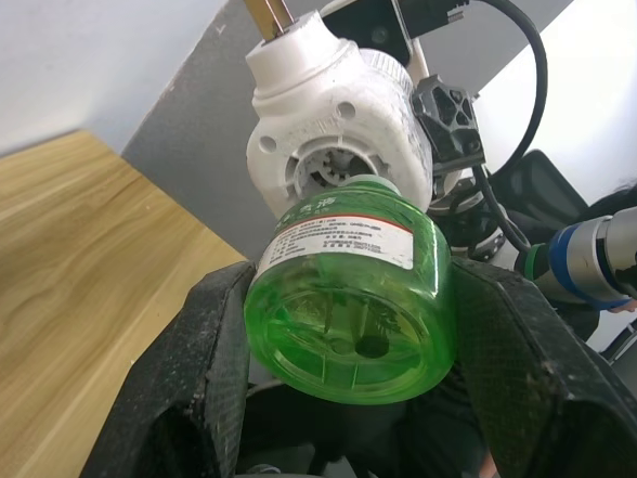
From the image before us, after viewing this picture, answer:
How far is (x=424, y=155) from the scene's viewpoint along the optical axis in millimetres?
141

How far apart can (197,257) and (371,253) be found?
46.9cm

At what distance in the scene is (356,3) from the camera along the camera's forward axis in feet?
0.605

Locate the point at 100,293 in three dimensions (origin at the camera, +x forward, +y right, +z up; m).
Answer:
(0.379, -0.194, -0.048)

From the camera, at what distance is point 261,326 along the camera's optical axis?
90 mm

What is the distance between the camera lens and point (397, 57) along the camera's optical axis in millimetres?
188

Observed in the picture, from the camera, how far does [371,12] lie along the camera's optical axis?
184mm

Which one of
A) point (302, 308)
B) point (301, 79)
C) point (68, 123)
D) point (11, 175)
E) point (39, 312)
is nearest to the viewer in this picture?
point (302, 308)

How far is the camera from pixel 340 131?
12.9cm

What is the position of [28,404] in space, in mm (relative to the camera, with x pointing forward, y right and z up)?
(276, -188, -107)

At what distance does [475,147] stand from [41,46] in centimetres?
34.0

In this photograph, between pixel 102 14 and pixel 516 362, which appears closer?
pixel 516 362

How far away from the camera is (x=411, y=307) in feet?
0.261

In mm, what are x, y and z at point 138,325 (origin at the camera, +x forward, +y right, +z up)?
(384, -162, -77)

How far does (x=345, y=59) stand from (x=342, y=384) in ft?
0.306

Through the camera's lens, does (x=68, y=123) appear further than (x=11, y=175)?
Yes

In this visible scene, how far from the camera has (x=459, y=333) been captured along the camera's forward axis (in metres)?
0.089

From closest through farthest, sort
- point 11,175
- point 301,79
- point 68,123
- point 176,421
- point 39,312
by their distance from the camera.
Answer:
1. point 176,421
2. point 301,79
3. point 39,312
4. point 11,175
5. point 68,123

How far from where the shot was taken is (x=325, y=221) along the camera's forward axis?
0.290 feet

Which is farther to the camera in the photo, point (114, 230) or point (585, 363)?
point (114, 230)

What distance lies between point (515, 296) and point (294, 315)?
0.138 feet

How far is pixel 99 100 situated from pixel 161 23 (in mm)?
118

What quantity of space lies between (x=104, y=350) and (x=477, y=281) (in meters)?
0.340
